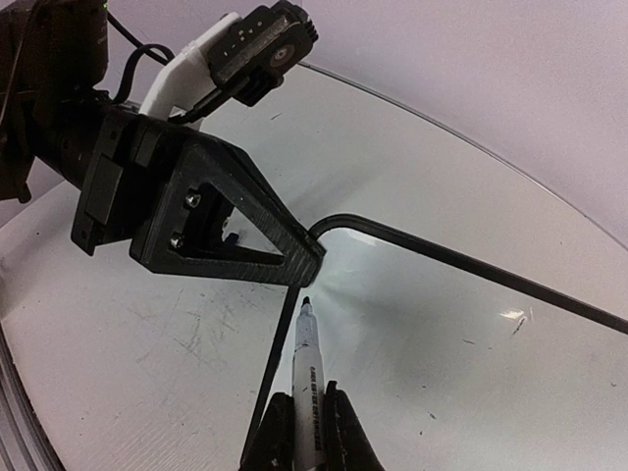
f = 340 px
Depth-wise, pixel 556,254 or pixel 130,221: which comes first? Answer in a sentence.
Pixel 130,221 is closest.
Report the depth value at pixel 465,40. Answer in inches. Tell me briefly.
About 17.9 inches.
Is pixel 262,29 or is pixel 69,268 the farther one from the camera? Tell me briefly.
Pixel 69,268.
Depth of pixel 321,112 from the viewer (inches)? Tell me briefly.
Around 22.1 inches.
